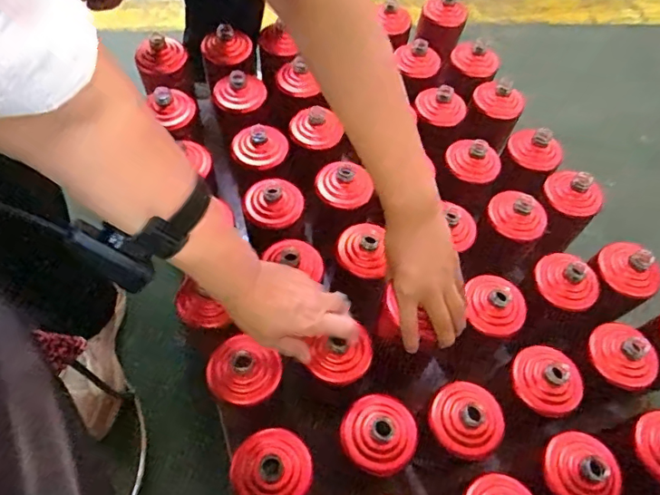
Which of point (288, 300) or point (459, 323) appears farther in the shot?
point (459, 323)

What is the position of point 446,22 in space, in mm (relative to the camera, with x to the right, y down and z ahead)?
(216, -417, 936)

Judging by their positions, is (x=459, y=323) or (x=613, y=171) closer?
(x=459, y=323)

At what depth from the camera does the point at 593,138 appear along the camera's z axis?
126.9 centimetres

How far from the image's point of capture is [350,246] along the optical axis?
643 millimetres

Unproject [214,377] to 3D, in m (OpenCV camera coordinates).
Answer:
(-0.128, 0.144, 0.559)

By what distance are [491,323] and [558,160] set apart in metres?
0.301

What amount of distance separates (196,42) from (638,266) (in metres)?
0.799

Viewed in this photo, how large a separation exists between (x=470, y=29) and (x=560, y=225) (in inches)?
33.08

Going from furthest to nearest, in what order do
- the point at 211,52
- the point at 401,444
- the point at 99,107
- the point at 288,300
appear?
1. the point at 211,52
2. the point at 401,444
3. the point at 288,300
4. the point at 99,107

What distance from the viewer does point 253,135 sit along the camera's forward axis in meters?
0.716

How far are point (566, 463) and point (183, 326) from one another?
639 mm

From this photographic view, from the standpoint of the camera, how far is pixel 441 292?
1.657 ft

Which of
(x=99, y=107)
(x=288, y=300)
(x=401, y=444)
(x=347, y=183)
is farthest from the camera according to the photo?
(x=347, y=183)

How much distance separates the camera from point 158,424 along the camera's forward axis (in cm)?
85.2

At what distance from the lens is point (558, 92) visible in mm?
1540

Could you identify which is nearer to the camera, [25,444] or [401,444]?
[25,444]

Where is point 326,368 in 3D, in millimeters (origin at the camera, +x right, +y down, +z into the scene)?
(-4, 137, 571)

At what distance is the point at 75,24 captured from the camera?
10.48 inches

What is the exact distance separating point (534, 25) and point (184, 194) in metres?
1.298

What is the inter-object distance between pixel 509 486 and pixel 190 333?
587 mm

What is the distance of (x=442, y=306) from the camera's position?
51.1 centimetres

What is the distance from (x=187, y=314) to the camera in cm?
60.0
